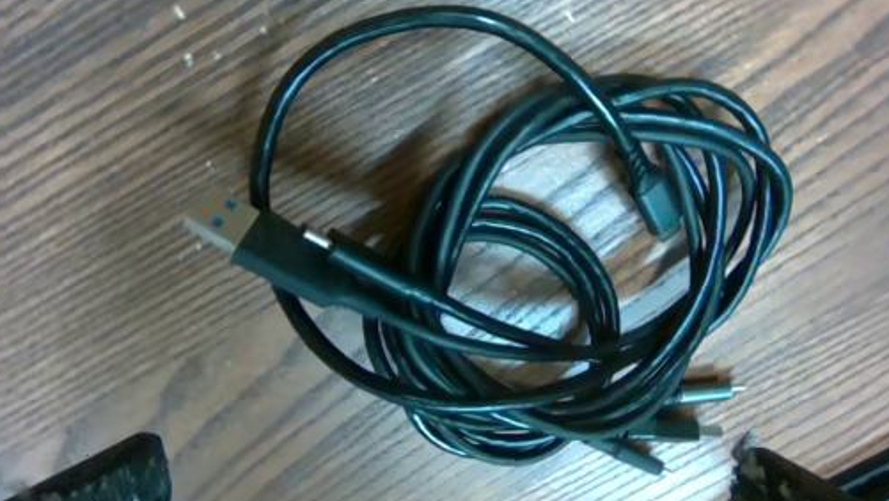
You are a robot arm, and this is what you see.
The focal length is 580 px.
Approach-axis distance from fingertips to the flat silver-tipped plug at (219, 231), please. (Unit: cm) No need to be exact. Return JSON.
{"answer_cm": 5}
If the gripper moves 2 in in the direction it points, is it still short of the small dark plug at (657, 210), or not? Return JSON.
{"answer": true}
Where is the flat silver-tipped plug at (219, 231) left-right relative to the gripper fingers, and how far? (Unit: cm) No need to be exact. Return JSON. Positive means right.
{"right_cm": -5}
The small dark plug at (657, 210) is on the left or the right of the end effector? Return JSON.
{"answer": "right"}
